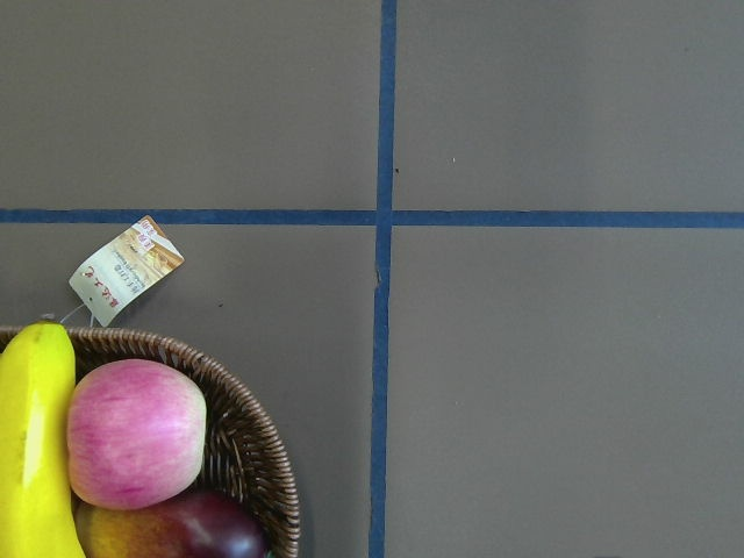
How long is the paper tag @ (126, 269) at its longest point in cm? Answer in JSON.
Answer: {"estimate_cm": 7.2}
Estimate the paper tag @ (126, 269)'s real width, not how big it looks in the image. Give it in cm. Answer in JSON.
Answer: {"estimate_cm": 4.3}
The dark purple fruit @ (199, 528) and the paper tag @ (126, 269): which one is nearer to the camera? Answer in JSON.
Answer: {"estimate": "dark purple fruit"}
